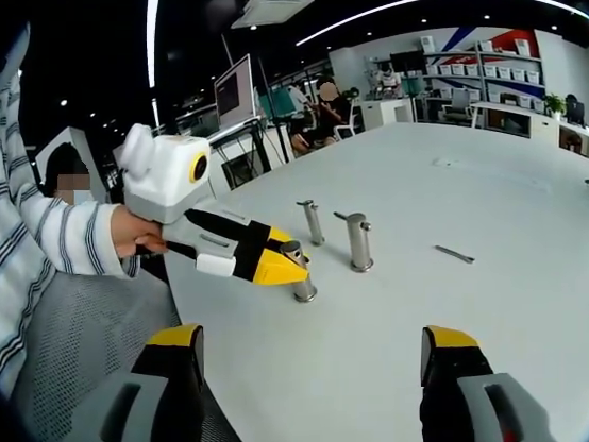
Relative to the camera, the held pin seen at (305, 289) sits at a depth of 0.221 m.
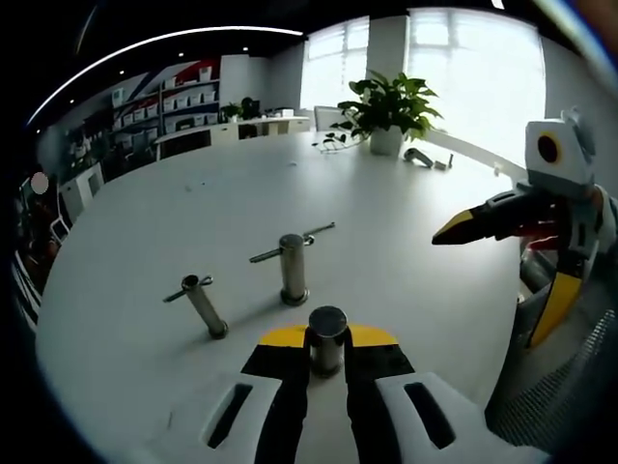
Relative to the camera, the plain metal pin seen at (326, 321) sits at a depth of 0.099 m.
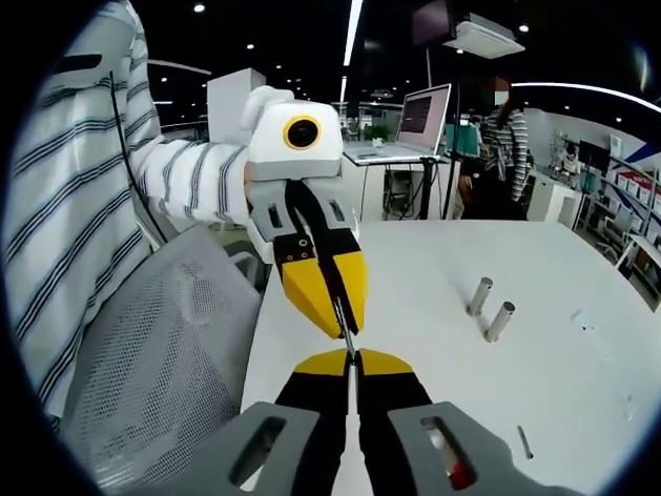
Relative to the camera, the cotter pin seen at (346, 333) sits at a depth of 0.112 m.
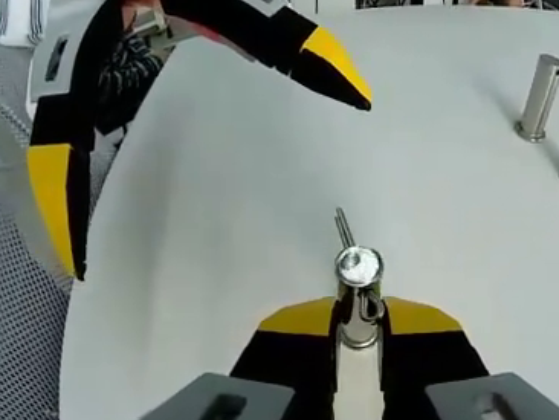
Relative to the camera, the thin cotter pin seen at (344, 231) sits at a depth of 0.169 m.
